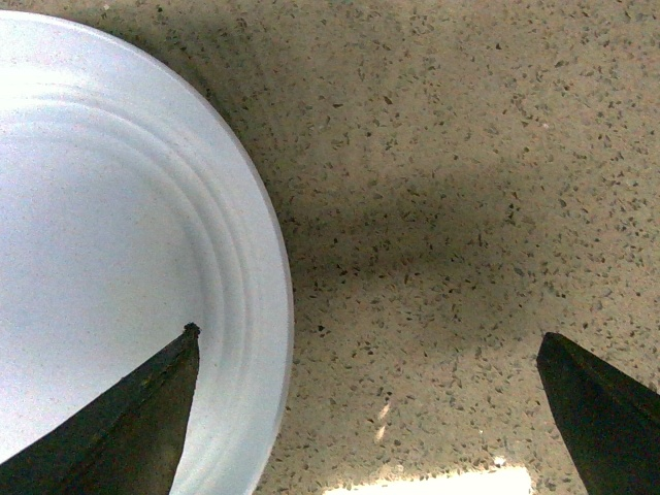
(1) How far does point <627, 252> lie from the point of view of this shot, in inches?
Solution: 6.2 inches
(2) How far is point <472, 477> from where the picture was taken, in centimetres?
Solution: 15.1 centimetres
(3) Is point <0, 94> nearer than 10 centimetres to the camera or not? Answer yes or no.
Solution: No
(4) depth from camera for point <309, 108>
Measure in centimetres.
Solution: 16.4 centimetres
